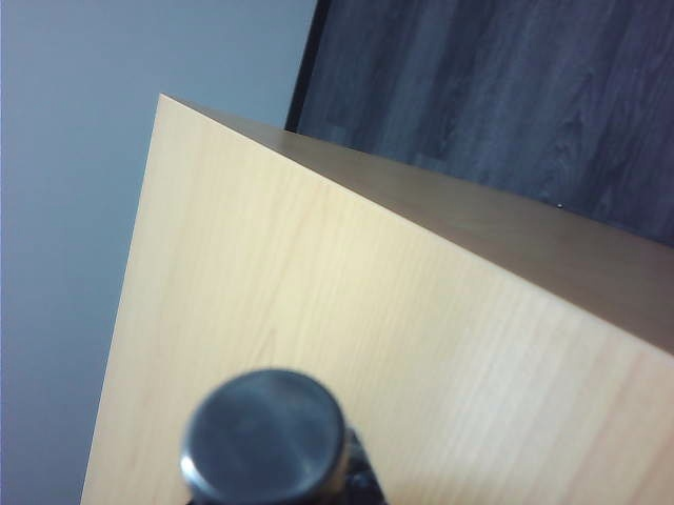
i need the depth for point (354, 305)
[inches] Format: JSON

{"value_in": 8.5}

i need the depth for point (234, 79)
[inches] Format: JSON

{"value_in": 66.0}

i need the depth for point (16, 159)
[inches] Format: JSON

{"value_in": 54.7}

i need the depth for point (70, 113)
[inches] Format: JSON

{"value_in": 56.4}

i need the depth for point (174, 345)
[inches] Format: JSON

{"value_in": 16.3}

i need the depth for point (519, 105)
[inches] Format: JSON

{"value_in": 45.0}

